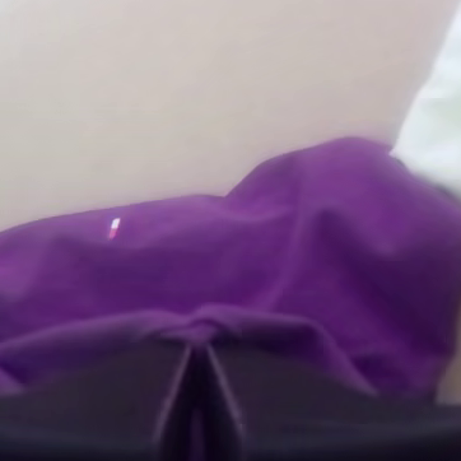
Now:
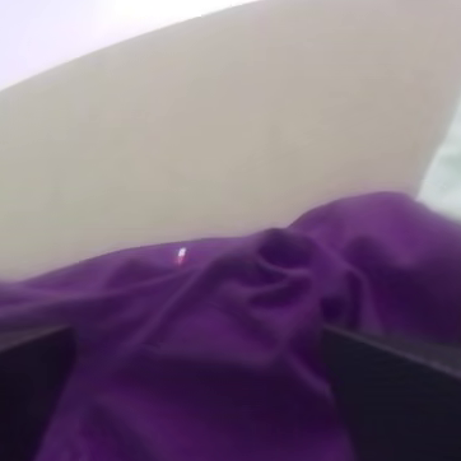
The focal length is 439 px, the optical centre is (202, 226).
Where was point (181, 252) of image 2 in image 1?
[114, 224]
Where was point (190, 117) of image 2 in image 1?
[133, 48]
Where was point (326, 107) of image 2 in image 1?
[288, 30]
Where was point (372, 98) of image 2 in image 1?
[343, 20]
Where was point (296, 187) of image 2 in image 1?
[252, 128]
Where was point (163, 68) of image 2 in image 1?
out of view
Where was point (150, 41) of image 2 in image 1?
out of view
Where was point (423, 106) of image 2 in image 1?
[404, 30]
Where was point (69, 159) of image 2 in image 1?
[9, 104]
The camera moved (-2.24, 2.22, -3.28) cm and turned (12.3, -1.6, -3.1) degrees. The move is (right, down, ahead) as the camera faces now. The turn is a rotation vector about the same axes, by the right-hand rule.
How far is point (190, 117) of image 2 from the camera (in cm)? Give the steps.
Match in image 1: (133, 48)
Lens distortion: too large to triangulate
Depth ~ 31.3 cm
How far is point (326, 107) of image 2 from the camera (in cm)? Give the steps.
Match in image 1: (288, 30)
Lens distortion: too large to triangulate
Depth ~ 27.1 cm
